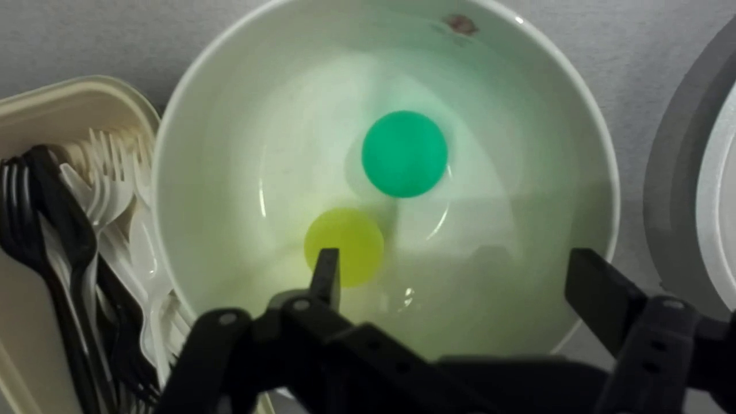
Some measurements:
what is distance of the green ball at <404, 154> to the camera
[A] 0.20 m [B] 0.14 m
A
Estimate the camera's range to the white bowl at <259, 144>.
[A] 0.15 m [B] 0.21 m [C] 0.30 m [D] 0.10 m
B
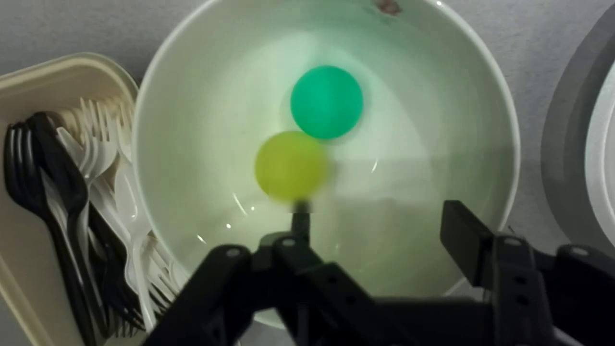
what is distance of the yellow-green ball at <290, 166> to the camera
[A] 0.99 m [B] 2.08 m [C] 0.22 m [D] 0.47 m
C
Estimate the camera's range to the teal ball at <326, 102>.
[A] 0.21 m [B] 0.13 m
A
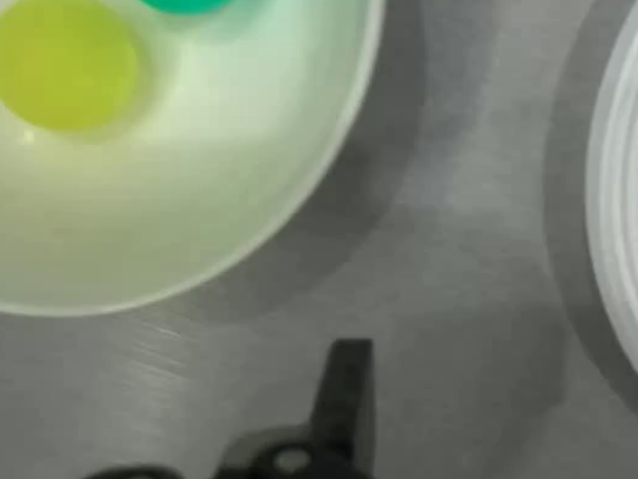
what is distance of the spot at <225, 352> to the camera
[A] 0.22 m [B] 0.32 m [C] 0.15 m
B
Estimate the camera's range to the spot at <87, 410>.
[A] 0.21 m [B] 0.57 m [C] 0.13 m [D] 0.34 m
D
